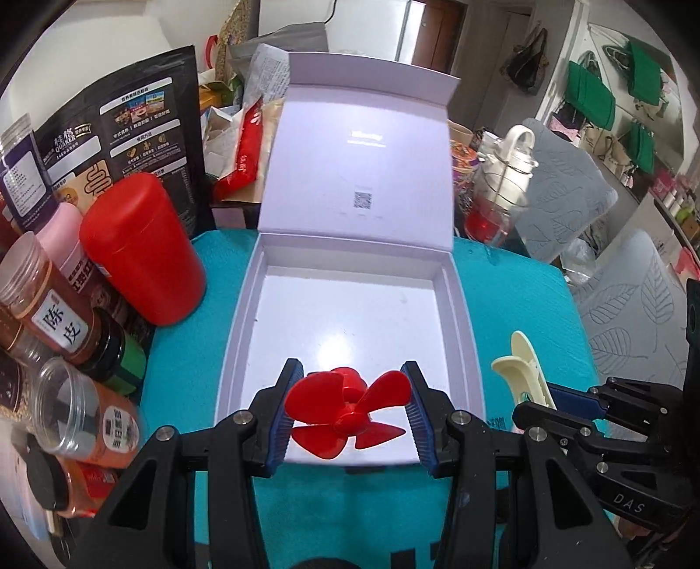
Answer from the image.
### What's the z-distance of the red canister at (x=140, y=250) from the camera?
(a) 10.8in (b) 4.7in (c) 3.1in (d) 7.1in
d

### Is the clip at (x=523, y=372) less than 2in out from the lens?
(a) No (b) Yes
a

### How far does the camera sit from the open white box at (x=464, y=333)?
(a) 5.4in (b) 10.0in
b

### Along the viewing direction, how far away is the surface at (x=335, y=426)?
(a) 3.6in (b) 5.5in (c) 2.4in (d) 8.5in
a

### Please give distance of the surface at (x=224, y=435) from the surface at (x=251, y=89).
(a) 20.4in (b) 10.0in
a

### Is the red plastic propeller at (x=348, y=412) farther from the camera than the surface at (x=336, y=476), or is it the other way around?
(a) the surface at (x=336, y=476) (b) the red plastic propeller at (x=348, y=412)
a

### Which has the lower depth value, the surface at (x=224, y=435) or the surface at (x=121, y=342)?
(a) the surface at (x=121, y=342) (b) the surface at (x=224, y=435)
b

